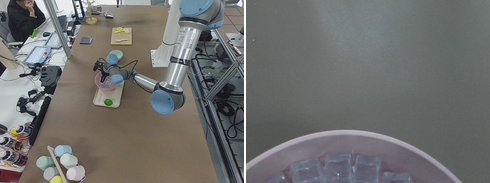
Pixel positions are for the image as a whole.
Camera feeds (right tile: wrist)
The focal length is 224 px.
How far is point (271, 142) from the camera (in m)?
0.239
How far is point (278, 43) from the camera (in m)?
0.284
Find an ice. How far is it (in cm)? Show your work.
Pixel: (338, 176)
Edges: (326, 172), (352, 169)
Span in the image = sqrt((352 - 326)^2 + (172 - 169)^2) = 26 px
True span: about 2.0 cm
Distance from the camera = focal length * true span / span in the image = 224 * 2.0 / 26 = 17.2 cm
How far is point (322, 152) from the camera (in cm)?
18.0
